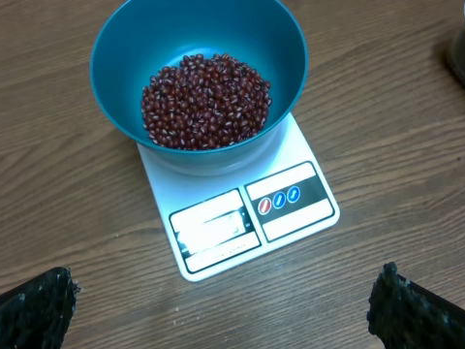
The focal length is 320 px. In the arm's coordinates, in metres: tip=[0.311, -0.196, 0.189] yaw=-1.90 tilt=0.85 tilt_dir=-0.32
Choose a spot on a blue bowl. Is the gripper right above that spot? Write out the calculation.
Blue bowl: pixel (156, 30)
Where the gripper would land: (228, 298)
Offset right in the picture ≈ -0.068 m
Offset up in the picture ≈ 0.228 m
Picture right, in the arm's axes = (cos(yaw), sin(yaw)) = (cos(-1.90), sin(-1.90)) = (-0.323, -0.946)
Picture up, in the arm's axes = (-sin(yaw), cos(yaw)) = (0.946, -0.323)
Move = offset right × picture right + offset up × picture up = -0.068 × (-0.323, -0.946) + 0.228 × (0.946, -0.323) = (0.238, -0.009) m
Goal = tip + move = (0.311, -0.196) + (0.238, -0.009) = (0.549, -0.205) m
Distance to move = √(0.238² + (-0.009)²) = 0.238 m
Lined up (within 0.02 m)? 0.238 ≥ 0.02, so no
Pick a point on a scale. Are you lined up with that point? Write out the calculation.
Scale: pixel (242, 207)
Where the gripper would land: (228, 298)
Offset right in the picture ≈ 0.011 m
Offset up in the picture ≈ 0.076 m
Picture right, in the arm's axes = (cos(yaw), sin(yaw)) = (cos(-1.90), sin(-1.90)) = (-0.323, -0.946)
Picture up, in the arm's axes = (-sin(yaw), cos(yaw)) = (0.946, -0.323)
Move = offset right × picture right + offset up × picture up = 0.011 × (-0.323, -0.946) + 0.076 × (0.946, -0.323) = (0.068, -0.035) m
Goal = tip + move = (0.311, -0.196) + (0.068, -0.035) = (0.379, -0.231) m
Distance to move = √(0.068² + (-0.035)²) = 0.076 m
Lined up (within 0.02 m)? 0.076 ≥ 0.02, so no
